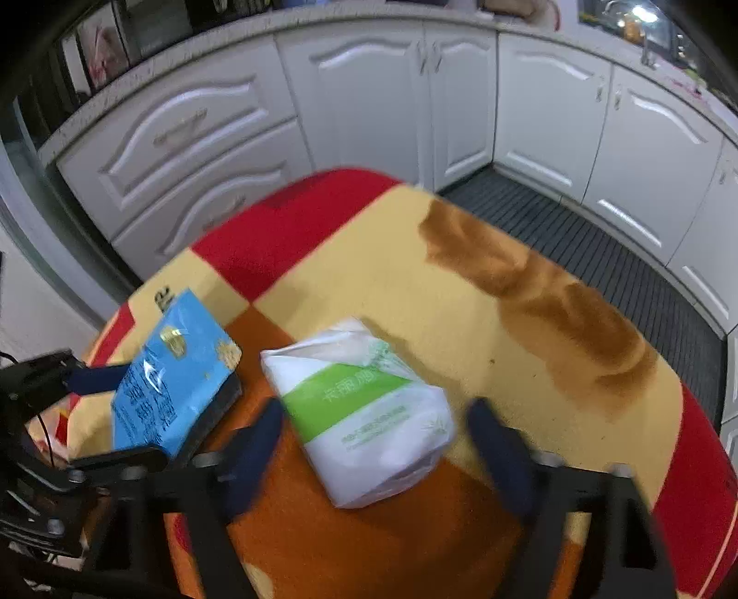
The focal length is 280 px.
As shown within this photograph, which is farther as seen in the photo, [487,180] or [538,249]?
[487,180]

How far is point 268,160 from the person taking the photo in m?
0.495

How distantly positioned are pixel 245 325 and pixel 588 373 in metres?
0.189

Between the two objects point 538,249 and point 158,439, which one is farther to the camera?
point 538,249

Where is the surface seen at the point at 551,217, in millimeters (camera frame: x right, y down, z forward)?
(719, -441, 910)

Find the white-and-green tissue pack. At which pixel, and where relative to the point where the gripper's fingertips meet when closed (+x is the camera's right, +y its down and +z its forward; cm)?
[364,414], offset (-0.4, -0.6, -3.2)

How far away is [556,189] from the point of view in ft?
3.008

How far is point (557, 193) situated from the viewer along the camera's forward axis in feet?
3.041

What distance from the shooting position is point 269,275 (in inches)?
6.96

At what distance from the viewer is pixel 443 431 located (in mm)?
93

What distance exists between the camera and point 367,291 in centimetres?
15.5

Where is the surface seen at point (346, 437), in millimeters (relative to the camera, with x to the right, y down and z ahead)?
(-9, 38, 93)

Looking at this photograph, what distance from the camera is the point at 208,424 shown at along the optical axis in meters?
0.115

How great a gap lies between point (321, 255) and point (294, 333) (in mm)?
59

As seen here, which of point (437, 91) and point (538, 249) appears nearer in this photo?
point (437, 91)

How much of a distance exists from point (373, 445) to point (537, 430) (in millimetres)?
71

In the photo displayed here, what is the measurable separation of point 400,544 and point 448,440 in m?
0.047

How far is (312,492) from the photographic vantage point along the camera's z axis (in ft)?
0.336
